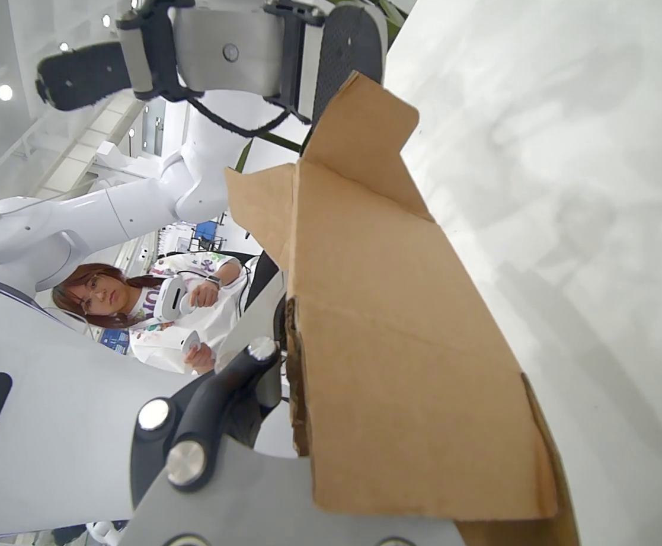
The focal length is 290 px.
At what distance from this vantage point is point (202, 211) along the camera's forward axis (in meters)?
0.418

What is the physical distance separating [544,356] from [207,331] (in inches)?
34.89

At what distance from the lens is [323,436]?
6.1 cm

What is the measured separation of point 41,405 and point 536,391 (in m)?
0.457

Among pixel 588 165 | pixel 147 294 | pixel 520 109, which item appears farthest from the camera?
pixel 147 294

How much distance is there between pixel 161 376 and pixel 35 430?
0.534 ft

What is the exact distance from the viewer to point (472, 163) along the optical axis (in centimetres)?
27.6

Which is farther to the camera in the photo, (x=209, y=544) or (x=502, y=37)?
(x=502, y=37)

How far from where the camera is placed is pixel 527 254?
221 millimetres

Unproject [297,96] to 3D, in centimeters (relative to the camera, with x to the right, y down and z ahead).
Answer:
(-1.8, -9.4, 14.3)

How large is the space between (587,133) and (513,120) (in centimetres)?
6.5

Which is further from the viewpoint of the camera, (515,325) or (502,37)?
(502,37)

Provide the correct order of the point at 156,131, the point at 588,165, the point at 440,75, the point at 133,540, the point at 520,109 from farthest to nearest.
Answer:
the point at 156,131, the point at 440,75, the point at 520,109, the point at 588,165, the point at 133,540

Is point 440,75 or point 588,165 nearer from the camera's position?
point 588,165

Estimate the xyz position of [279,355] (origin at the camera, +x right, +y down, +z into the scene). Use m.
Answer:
(-0.015, 0.023, 0.082)

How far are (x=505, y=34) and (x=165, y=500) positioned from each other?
390 millimetres

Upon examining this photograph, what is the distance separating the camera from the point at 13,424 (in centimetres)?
23.4

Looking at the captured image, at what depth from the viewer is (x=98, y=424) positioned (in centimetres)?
30.2

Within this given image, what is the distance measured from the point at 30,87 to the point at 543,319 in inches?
234.62

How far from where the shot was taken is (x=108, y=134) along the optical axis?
441.6 centimetres

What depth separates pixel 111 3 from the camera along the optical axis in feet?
13.105

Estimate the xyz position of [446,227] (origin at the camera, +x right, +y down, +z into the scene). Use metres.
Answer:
(0.117, -0.048, 0.296)

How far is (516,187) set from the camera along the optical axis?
234 millimetres
